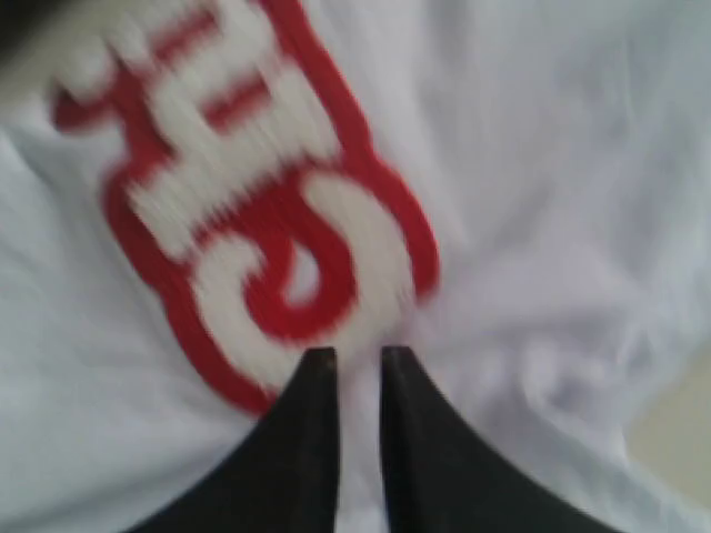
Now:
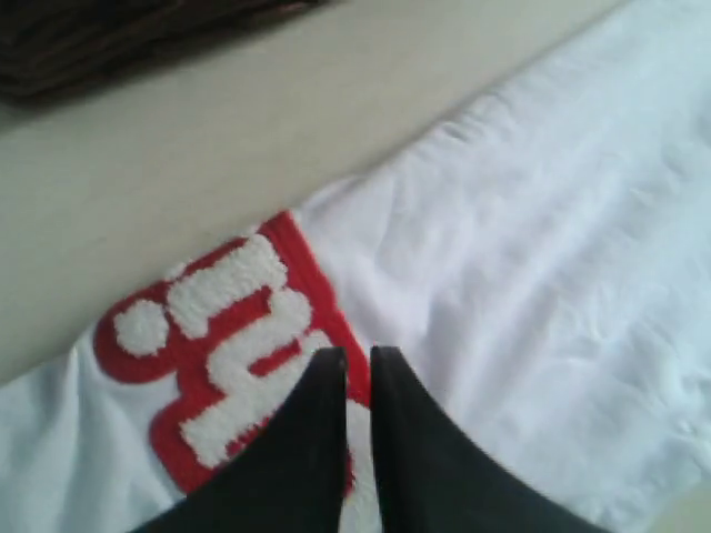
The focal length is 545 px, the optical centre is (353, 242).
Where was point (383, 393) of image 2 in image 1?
on the gripper
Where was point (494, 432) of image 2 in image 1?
[544, 341]
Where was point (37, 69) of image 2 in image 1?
out of view
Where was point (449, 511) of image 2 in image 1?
on the gripper
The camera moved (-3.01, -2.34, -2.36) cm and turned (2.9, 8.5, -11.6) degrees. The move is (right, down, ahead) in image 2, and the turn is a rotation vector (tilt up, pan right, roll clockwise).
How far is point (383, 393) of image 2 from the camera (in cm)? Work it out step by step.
Match in image 1: it moves with the camera, so can't triangulate
Depth ≈ 10.0 cm
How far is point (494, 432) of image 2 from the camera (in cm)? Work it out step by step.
Match in image 1: (544, 341)
Lens distortion: small
Corrected for the turn = (544, 341) rotated by (-2.9, -8.5, 11.6) degrees = (434, 393)
Disparity in x = 434 − 494 = -60 px
Pixels from centre = 434 − 353 = 81 px
Depth = (focal length × move right − pixels from centre × move ahead) ÷ disparity = (545 × (-3.01) − 81 × (-2.36)) ÷ (-60) = (-1640.45 − (-191.16)) ÷ (-60) = -1449.29 ÷ (-60) = 24.2 cm
